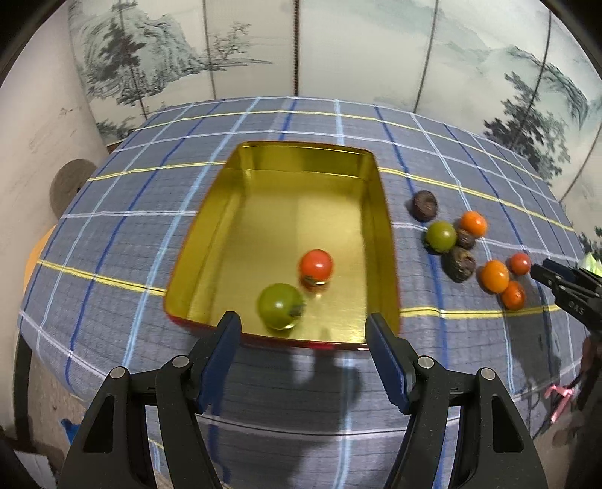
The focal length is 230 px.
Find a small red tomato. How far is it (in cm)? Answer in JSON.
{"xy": [316, 262], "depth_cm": 19.7}
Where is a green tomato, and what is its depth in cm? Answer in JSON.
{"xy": [281, 304], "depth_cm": 17.1}
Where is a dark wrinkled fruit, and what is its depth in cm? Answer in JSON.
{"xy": [425, 206], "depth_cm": 25.1}
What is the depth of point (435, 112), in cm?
70.7
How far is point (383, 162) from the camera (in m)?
0.336
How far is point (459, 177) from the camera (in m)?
0.333
